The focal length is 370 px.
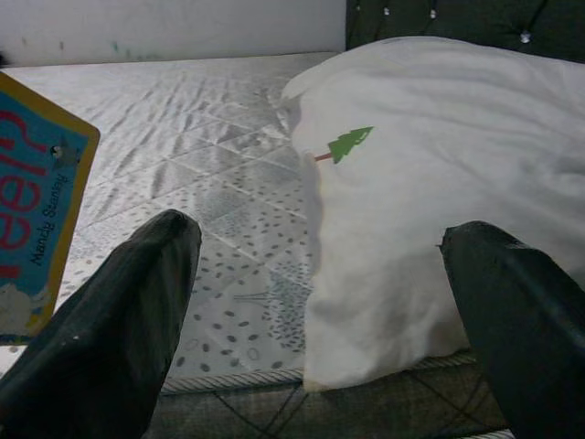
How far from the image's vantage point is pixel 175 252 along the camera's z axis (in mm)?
83

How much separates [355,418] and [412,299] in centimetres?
10.7

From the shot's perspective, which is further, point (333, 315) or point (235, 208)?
point (235, 208)

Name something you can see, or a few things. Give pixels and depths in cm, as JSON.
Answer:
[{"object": "pillow", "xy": [430, 202], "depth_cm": 26.0}]

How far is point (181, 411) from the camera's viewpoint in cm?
27.6

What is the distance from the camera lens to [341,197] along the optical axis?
31.1 cm

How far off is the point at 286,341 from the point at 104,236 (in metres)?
0.265

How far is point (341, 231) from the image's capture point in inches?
11.52

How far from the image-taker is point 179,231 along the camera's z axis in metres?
0.089

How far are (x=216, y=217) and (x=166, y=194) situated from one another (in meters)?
0.102

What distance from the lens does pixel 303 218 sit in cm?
47.4

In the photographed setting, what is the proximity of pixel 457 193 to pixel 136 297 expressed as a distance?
0.239 meters

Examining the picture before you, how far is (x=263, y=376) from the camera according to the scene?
282 mm

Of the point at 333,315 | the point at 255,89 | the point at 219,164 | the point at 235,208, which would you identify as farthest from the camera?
the point at 255,89

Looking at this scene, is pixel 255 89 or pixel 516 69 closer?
pixel 516 69

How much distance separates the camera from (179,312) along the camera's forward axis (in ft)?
0.282

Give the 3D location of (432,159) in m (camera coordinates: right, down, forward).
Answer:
(0.106, -0.042, 0.281)

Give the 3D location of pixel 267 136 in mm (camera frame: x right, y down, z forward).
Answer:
(-47, -151, 717)
